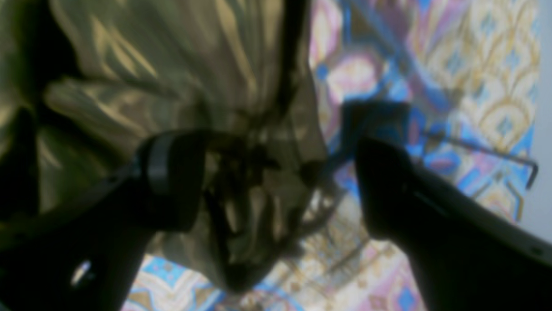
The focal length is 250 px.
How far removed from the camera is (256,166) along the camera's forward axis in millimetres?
134

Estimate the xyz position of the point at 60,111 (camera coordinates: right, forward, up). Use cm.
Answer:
(-10.7, 12.1, 2.2)

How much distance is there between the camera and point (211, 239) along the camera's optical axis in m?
0.140

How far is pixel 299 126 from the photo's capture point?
0.425 feet

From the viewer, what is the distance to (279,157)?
13.3 cm

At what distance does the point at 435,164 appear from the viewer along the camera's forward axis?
7.07 inches

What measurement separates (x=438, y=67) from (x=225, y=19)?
0.454 ft

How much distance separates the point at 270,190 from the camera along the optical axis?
138 mm

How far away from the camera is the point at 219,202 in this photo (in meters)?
0.138

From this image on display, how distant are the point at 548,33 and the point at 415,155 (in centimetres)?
11.2

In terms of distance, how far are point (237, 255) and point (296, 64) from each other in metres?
0.110

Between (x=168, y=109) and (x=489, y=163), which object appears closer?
(x=168, y=109)

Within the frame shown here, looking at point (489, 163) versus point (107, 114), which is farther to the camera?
point (489, 163)

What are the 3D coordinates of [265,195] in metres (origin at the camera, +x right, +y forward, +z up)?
(-0.006, 0.138, -0.022)

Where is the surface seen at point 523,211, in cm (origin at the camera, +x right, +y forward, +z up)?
(19.2, 19.3, -4.3)

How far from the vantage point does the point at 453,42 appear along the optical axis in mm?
160

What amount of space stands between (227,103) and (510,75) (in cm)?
18.7

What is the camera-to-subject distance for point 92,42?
11.6 centimetres

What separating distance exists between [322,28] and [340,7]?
0.016 m

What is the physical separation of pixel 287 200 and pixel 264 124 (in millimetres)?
44

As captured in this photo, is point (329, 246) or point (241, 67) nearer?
point (241, 67)
